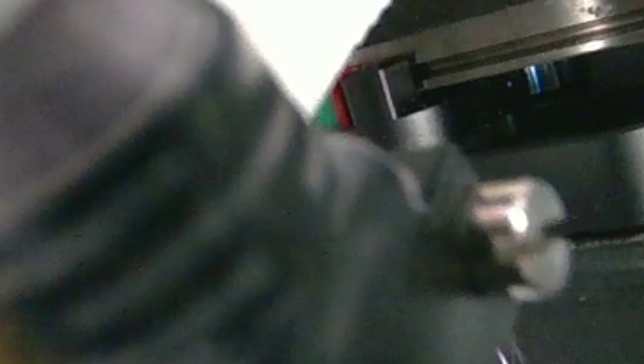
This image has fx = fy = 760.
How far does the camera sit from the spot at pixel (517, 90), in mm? Roughly 86mm from the viewpoint.
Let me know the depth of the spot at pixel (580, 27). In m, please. Somewhere near 0.076m.
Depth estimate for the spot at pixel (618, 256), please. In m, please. Somewhere near 0.071m.
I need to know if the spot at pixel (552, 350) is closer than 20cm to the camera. yes
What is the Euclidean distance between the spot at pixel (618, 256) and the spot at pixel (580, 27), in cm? Approximately 2.3cm.
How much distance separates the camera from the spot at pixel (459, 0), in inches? Estimated at 3.1in.
